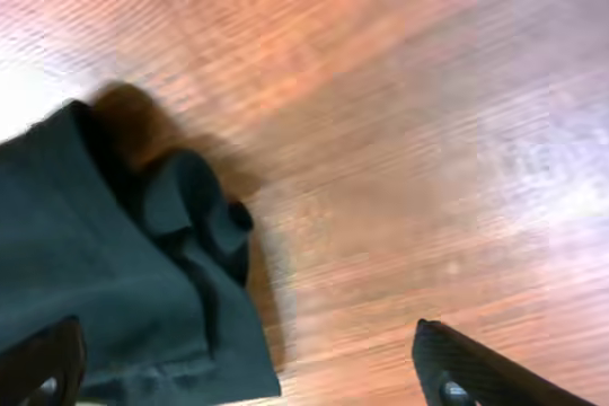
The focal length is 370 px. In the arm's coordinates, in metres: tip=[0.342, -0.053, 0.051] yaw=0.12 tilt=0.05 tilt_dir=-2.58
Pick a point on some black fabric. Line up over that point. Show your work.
Black fabric: at (59, 238)
Spot straight below the gripper: (264, 220)
Error right in the image ≈ -0.078 m
Error up in the image ≈ -0.001 m
Image right, in the arm's axes = (cos(yaw), sin(yaw)) = (cos(0.12), sin(0.12)) = (0.993, 0.120)
Image up, in the arm's axes = (-sin(yaw), cos(yaw)) = (-0.120, 0.993)
Move = error right × image right + error up × image up = -0.078 × (0.993, 0.120) + (-0.001) × (-0.120, 0.993) = (-0.077, -0.010) m
Goal = tip + move = (0.342, -0.053) + (-0.077, -0.010) = (0.265, -0.063) m
Length of the move = √((-0.077)² + (-0.010)²) = 0.078 m
Lined up already (within 0.02 m)? 0.078 ≥ 0.02, so no
